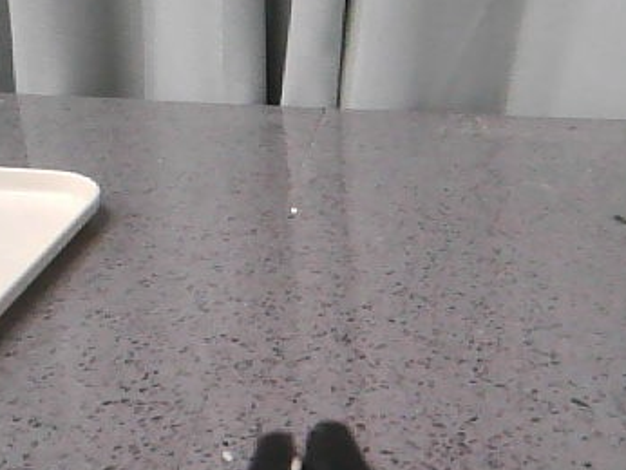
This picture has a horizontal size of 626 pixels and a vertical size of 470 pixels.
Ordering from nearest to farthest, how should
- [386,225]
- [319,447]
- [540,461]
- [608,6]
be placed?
1. [319,447]
2. [540,461]
3. [386,225]
4. [608,6]

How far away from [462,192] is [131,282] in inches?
7.70

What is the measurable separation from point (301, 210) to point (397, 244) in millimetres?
62

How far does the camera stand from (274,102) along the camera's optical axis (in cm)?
65.7

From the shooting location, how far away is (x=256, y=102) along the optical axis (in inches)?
25.48

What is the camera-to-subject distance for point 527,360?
31.8 centimetres

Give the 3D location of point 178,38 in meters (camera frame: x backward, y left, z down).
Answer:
(-0.639, 0.096, -0.140)

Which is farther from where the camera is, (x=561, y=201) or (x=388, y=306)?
(x=561, y=201)

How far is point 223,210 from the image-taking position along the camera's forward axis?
448 mm

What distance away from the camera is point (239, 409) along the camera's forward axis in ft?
0.937

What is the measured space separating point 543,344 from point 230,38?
37.1 cm

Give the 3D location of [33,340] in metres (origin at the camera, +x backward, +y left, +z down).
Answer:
(-0.323, 0.102, 0.039)

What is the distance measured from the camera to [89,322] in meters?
0.337

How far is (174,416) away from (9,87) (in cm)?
49.7

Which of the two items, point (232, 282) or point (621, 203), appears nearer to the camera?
point (232, 282)

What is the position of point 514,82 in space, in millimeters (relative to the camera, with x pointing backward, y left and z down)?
(-653, -146, -111)

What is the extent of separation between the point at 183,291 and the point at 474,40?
36.1 cm

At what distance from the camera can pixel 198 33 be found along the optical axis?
2.062 feet

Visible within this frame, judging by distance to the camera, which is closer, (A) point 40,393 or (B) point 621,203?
(A) point 40,393

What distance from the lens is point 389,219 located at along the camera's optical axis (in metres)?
0.440

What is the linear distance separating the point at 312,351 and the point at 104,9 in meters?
0.424

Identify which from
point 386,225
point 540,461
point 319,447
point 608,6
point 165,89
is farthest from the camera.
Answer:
point 165,89

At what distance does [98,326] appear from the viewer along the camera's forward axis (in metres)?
0.335
